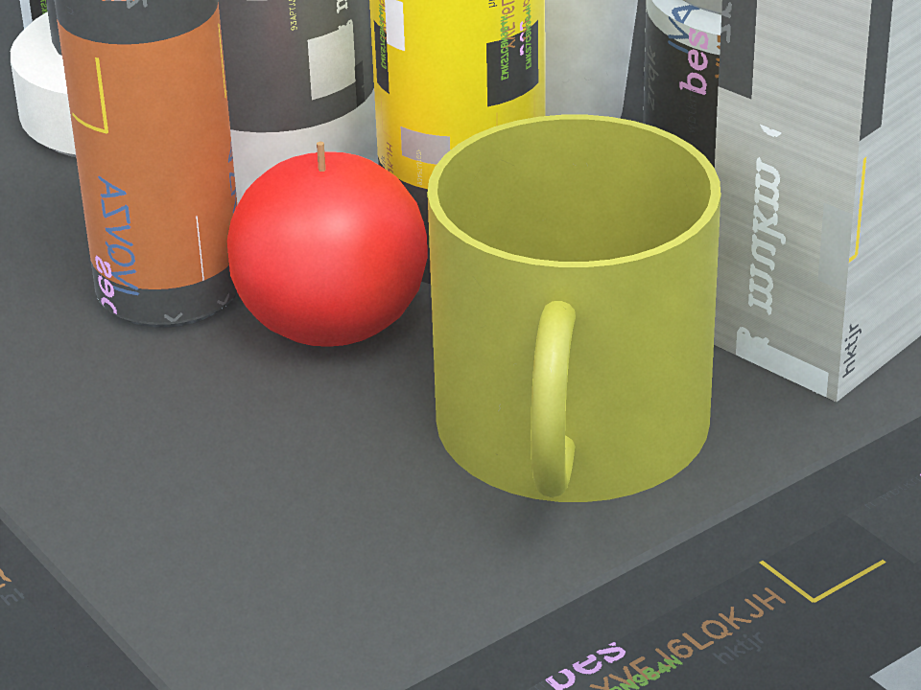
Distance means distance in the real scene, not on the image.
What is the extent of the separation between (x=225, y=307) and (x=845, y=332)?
0.220 meters

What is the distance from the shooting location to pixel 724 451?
74.2 cm

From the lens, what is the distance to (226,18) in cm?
81.2

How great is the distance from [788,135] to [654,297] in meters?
0.078

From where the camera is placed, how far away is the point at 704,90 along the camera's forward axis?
0.832m

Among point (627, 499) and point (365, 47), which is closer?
point (627, 499)

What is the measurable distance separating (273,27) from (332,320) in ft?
0.383

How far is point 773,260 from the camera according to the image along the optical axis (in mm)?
751

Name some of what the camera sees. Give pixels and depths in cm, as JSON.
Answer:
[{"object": "mug", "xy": [574, 311], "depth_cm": 67.9}]

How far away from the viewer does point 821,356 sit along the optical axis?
2.480 ft

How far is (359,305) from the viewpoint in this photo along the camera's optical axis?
0.763m

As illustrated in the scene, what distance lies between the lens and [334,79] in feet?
2.738

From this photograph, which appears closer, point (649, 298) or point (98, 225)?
point (649, 298)

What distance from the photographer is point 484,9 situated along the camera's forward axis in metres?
0.761

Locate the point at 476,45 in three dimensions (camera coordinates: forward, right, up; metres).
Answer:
(0.768, 0.005, 0.100)

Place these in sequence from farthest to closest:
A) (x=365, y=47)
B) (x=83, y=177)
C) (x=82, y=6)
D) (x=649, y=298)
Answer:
(x=365, y=47), (x=83, y=177), (x=82, y=6), (x=649, y=298)

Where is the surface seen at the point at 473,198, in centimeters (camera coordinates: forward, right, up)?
(74.4, 0.4, 4.7)

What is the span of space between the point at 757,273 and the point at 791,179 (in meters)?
0.042
